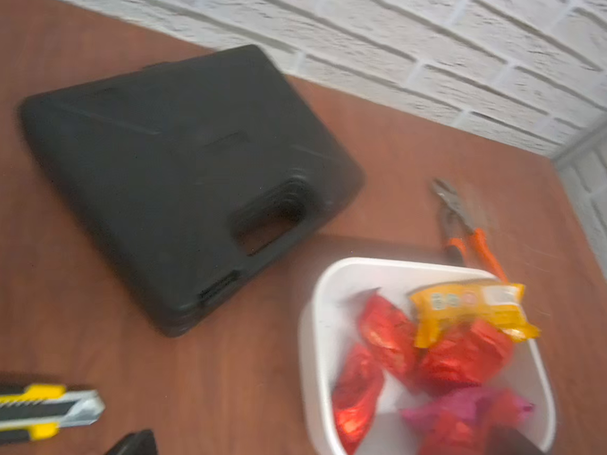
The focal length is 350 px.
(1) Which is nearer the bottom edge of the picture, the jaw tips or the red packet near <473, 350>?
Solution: The jaw tips.
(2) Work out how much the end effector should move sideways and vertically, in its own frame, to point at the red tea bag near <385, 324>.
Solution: Right 60 mm, then down 137 mm.
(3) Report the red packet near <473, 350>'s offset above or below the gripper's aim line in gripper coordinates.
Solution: Down 149 mm.
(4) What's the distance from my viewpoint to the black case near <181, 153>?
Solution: 284 mm.
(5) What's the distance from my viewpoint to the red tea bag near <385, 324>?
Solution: 344 mm.
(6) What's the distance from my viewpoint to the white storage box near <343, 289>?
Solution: 336 mm.
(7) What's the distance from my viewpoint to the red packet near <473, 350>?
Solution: 330 mm.
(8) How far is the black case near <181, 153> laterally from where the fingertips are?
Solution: Left 114 mm.
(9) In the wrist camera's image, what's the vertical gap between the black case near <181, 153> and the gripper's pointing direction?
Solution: Up 17 mm.
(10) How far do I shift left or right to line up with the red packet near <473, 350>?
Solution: Right 140 mm.
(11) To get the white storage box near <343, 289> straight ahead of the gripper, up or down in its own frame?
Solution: Down.
